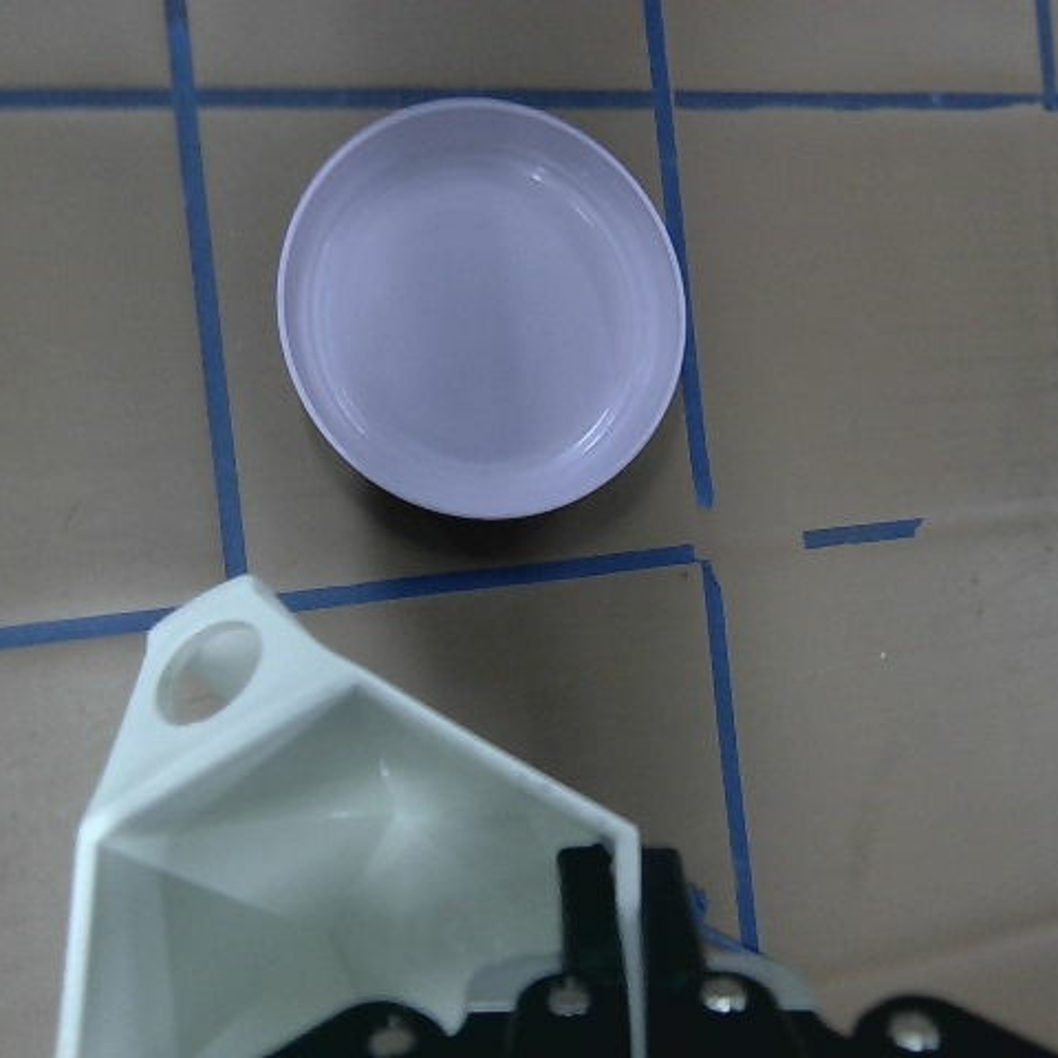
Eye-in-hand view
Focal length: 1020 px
### What is the depth value of the plate?
0.508 m.

### Wider than 0.3 m? I mean the plate.
No.

